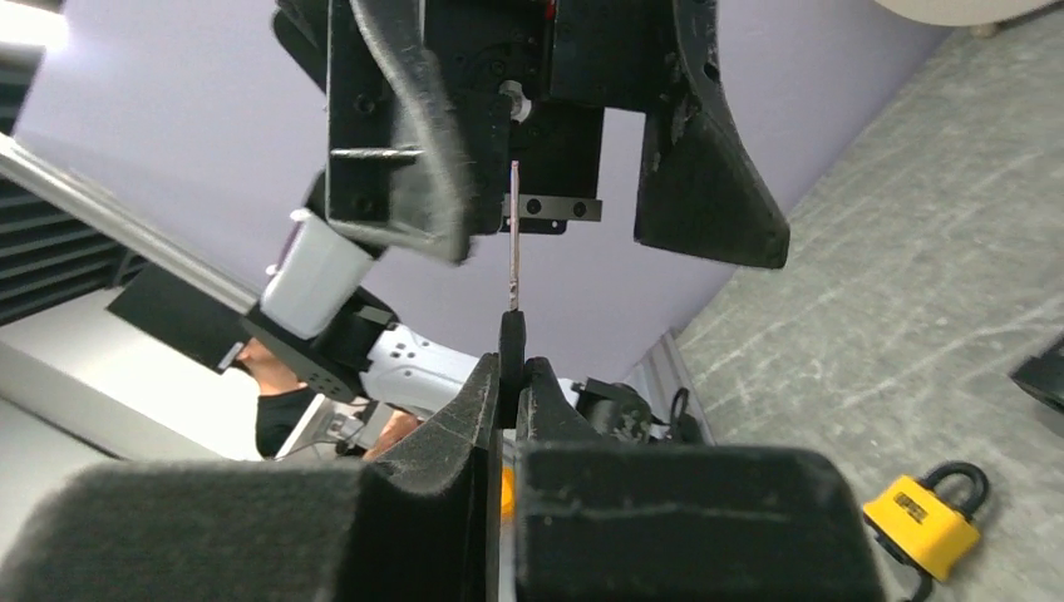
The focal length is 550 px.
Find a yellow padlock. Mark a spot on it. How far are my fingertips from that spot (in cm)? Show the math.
Where the fingertips would meet: at (520, 367), depth ~ 14.9 cm
Yellow padlock: at (925, 529), depth ~ 29.2 cm
Forward = object depth - fingertip depth = 29.2 - 14.9 = 14.3 cm
Right of the fingertips ~ 21.4 cm
Down from the fingertips ~ 10.7 cm
Distance = sqrt(forward**2 + right**2 + down**2) = sqrt(14.3**2 + 21.4**2 + 10.7**2) = 27.9 cm
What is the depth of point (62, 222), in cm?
291.3
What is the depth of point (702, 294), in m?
0.750
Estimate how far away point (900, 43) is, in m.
0.620
